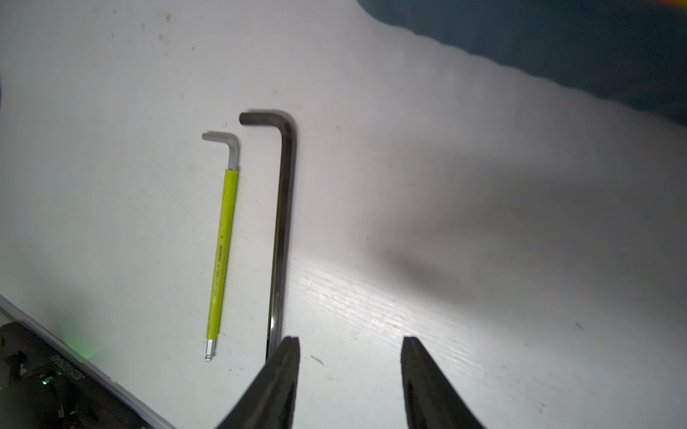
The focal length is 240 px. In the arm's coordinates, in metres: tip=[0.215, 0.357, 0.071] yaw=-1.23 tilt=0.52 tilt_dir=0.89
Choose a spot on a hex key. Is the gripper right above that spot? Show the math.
Hex key: pixel (273, 118)
Where the gripper would land: (372, 295)
Offset right in the picture ~ -0.069 m
Offset up in the picture ~ 0.109 m
Picture right, in the arm's axes = (cos(yaw), sin(yaw)) = (cos(-1.23), sin(-1.23)) = (0.334, -0.942)
Picture up, in the arm's axes = (-sin(yaw), cos(yaw)) = (0.942, 0.334)
Move = offset right * picture right + offset up * picture up = -0.069 * (0.334, -0.942) + 0.109 * (0.942, 0.334) = (0.080, 0.101) m
New position = tip + move = (0.215, 0.357) + (0.080, 0.101) = (0.295, 0.458) m
Distance to move = sqrt(0.080**2 + 0.101**2) = 0.129 m
Lined up (within 0.02 m)? 0.129 >= 0.02, so no
